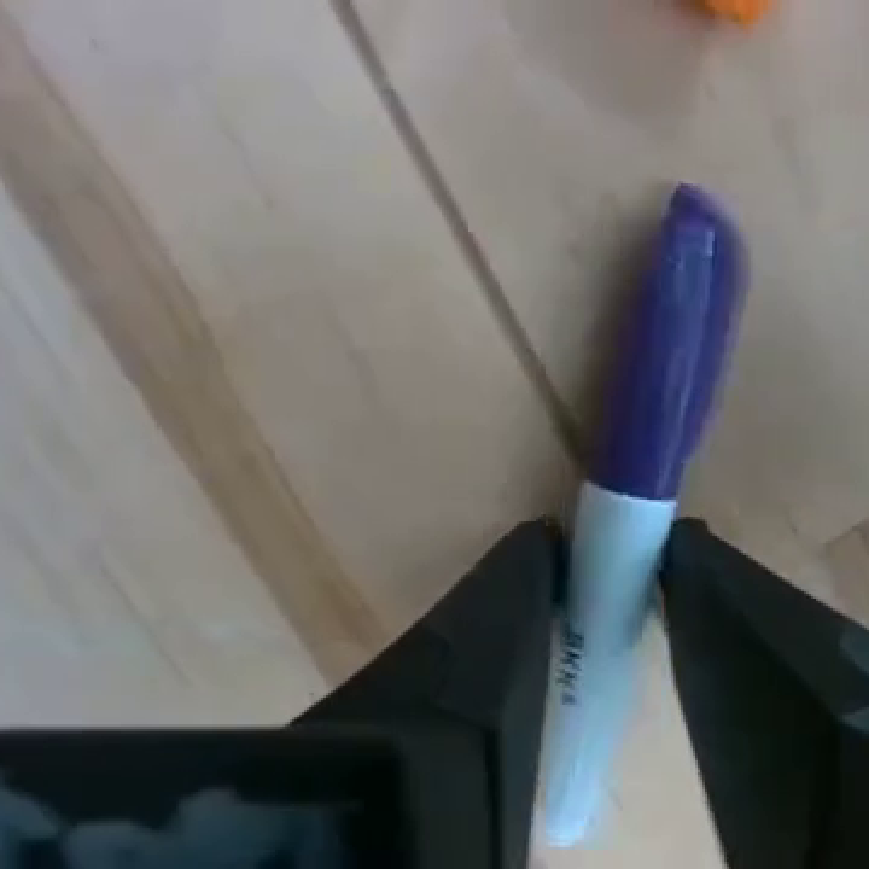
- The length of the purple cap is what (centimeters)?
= 3.4
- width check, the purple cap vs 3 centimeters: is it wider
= no
